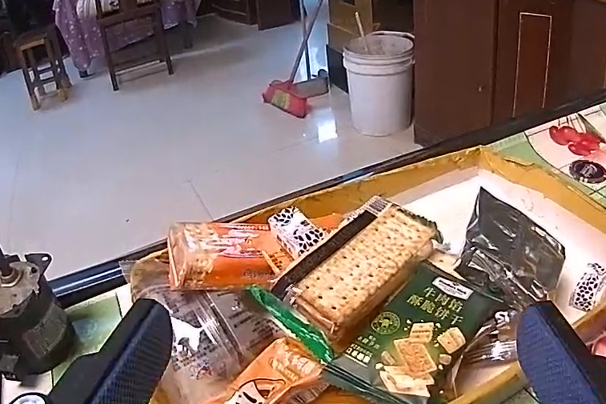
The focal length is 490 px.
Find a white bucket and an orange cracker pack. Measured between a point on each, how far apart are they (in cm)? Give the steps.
White bucket: at (377, 84), depth ≈ 196.1 cm
Orange cracker pack: at (224, 256), depth ≈ 27.1 cm
Offset in the image plane ≈ 44.6 cm
Depth offset = 196.1 − 27.1 = 169.0 cm
Distance = √(offset in the image plane² + depth offset²) = √(44.6² + 169.0²) = 174.8 cm
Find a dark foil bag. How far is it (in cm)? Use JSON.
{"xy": [504, 252], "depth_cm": 25.3}
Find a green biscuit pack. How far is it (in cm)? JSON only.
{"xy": [425, 324], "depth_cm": 22.9}
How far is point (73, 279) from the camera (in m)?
0.33
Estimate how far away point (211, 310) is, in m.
0.26
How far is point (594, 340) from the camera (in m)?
0.26
